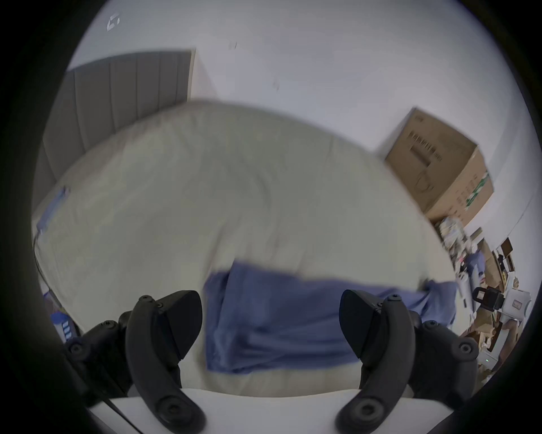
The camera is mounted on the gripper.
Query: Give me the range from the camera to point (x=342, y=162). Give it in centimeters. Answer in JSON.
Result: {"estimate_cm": 58.5}
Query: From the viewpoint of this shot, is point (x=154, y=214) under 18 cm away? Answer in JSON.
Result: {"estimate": false}
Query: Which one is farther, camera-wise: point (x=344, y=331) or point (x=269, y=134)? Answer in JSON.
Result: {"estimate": "point (x=269, y=134)"}
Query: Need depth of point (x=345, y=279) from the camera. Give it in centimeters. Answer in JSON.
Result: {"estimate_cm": 25.3}
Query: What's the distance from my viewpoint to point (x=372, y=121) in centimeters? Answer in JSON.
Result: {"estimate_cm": 81.6}
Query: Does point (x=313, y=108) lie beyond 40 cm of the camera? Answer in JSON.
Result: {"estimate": true}
